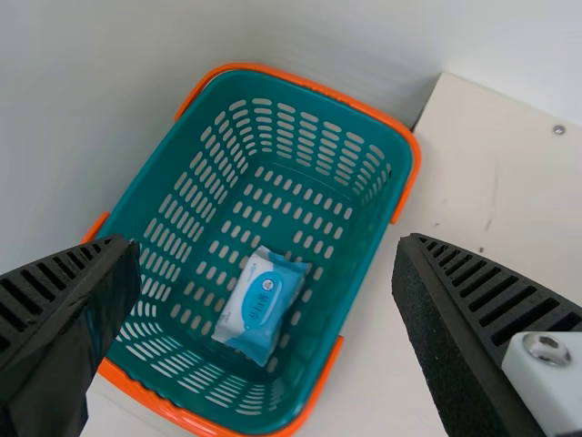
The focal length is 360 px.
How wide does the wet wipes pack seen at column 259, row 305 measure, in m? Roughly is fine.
0.07 m
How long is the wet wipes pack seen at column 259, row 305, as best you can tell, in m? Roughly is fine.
0.14 m
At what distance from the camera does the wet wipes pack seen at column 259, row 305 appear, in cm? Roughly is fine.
48 cm
